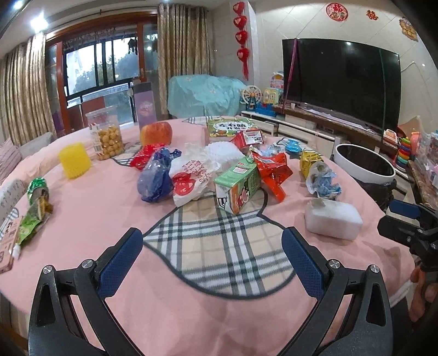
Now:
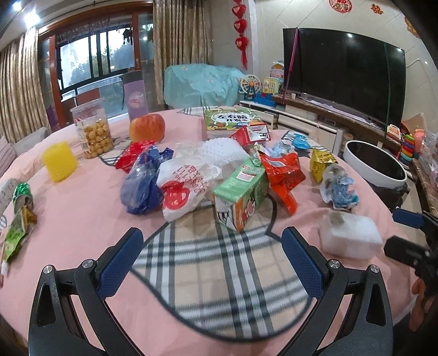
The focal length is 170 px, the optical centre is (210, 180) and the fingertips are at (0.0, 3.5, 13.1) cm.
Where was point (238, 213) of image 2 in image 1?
[234, 197]
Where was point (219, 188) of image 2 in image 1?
[219, 178]
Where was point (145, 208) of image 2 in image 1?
[158, 196]
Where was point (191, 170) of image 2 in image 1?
[197, 164]
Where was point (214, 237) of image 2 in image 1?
[214, 218]
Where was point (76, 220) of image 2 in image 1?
[93, 209]
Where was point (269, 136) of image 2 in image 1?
[262, 140]
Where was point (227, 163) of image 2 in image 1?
[226, 161]
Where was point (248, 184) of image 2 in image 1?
[242, 175]
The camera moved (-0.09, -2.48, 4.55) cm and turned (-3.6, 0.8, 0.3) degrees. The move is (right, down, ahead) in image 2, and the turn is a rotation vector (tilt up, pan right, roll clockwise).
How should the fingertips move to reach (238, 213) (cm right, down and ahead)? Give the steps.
Same point in image 1: (234, 197)
Lens distortion: small
With the camera's turn undone = (234, 197) rotated by (3.6, -0.8, -0.3) degrees = (232, 186)
Shift in y = 186 - 213 = -27 px
Pixels from centre = 186 - 180 = 6 px
Depth = (focal length * move down - pixels from centre * move ahead) / shift = (170 * (-2.48) - 6 * 4.55) / (-27) = (-421.6 - 27.3) / (-27) = -448.9 / (-27) = 16.6 cm
Right of the camera = (x - centre x) * depth / focal length = (238 - 210) * 16.6 / 170 = 2.7 cm
Down from the camera = (y - centre y) * depth / focal length = (213 - 180) * 16.6 / 170 = 3.2 cm
Offset = (right, down, depth) - fingertips = (2.7, 3.2, 16.6) - (0.0, 3.5, 13.1) = (2.7, -0.3, 3.5) cm
Would closing now pinch that exact spot? no
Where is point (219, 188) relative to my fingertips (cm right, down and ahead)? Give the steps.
Same point in image 1: (219, 178)
Lens distortion: small
With the camera's turn undone = (219, 178) rotated by (3.6, -0.8, -0.3) degrees = (217, 167)
Shift in y = 167 - 188 = -21 px
Pixels from centre = 167 - 180 = -13 px
Depth = (focal length * move down - pixels from centre * move ahead) / shift = (170 * (-2.48) - (-13) * 4.55) / (-21) = (-421.6 - (-59.15)) / (-21) = -362.45 / (-21) = 17.3 cm
Right of the camera = (x - centre x) * depth / focal length = (219 - 210) * 17.3 / 170 = 0.9 cm
Down from the camera = (y - centre y) * depth / focal length = (188 - 180) * 17.3 / 170 = 0.8 cm
Offset = (right, down, depth) - fingertips = (0.9, 0.8, 17.3) - (0.0, 3.5, 13.1) = (0.9, -2.7, 4.2) cm
Would closing now pinch that exact spot? no
